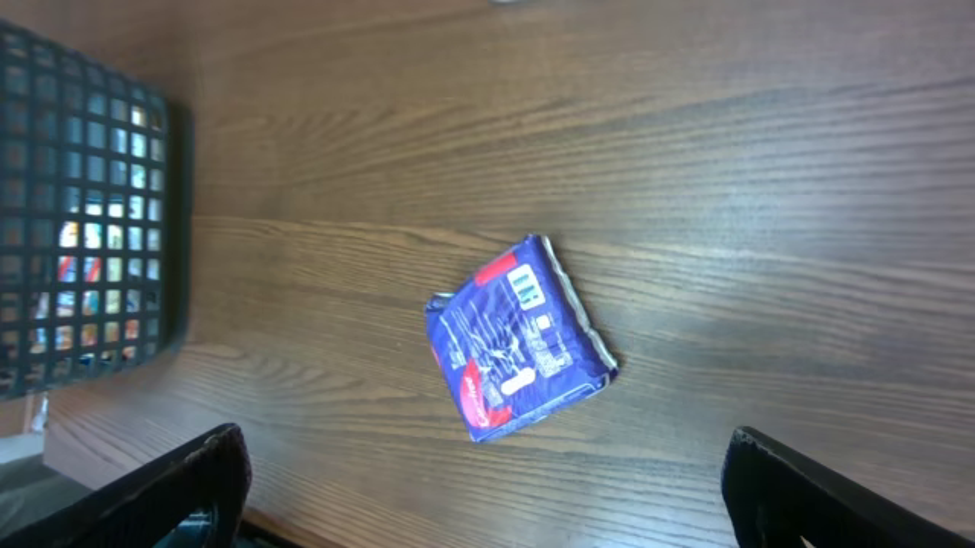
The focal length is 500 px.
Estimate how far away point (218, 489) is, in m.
0.09
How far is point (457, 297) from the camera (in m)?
0.40
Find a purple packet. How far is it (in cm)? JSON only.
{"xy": [518, 340], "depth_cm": 37.8}
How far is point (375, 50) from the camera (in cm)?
51.9
